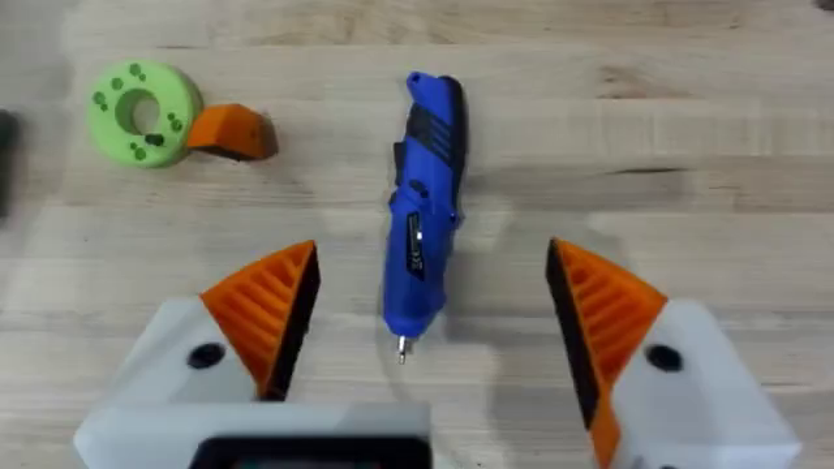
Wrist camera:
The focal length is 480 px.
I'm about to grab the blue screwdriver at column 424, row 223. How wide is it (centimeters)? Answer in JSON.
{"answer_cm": 5.3}
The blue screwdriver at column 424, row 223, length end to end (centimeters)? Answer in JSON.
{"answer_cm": 20.3}
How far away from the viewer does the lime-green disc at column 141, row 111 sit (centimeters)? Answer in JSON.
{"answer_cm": 40.5}
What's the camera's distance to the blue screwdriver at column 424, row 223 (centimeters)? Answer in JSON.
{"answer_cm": 35.5}
